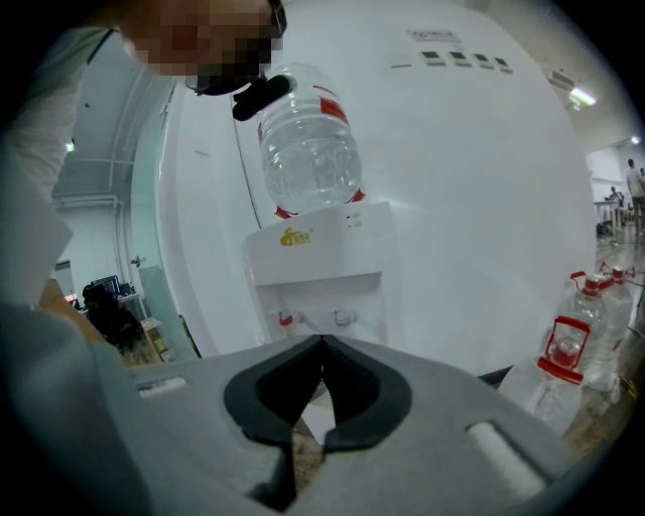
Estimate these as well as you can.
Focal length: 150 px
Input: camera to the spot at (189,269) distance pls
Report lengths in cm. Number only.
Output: 55.2
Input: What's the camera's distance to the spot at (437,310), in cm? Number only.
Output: 42.9
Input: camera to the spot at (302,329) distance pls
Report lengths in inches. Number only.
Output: 12.5
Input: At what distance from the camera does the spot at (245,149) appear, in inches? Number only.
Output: 22.6
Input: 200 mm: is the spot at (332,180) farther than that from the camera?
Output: Yep
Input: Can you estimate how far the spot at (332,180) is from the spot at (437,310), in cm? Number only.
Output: 52.1
